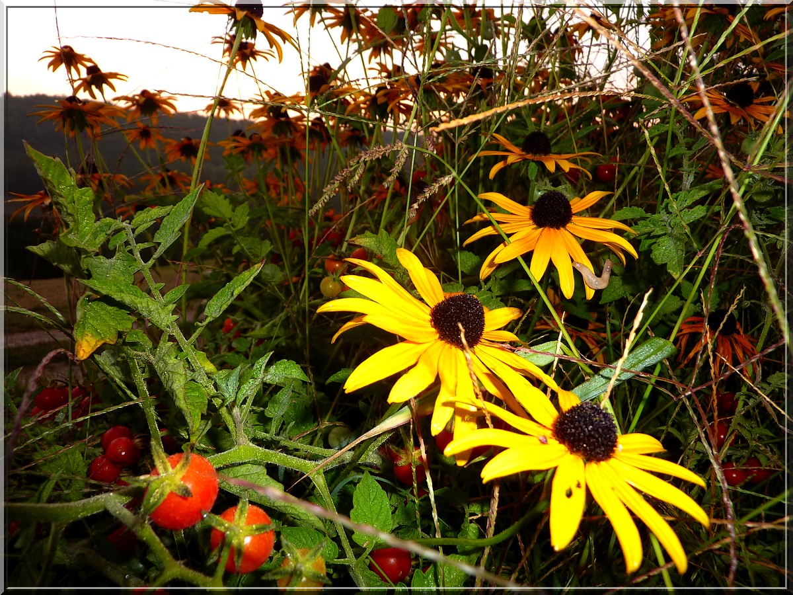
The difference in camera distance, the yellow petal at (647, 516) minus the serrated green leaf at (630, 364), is -0.067 m.
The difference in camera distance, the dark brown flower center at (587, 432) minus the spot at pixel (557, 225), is -0.138 m.
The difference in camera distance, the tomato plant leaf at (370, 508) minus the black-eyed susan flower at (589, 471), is 0.037 m.
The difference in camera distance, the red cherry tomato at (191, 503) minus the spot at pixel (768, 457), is -0.131 m.
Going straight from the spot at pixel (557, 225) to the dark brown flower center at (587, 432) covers 0.164 m.
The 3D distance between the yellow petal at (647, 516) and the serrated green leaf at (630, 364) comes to 0.079 m.
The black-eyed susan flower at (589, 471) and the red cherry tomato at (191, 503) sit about 0.123 m from each other.
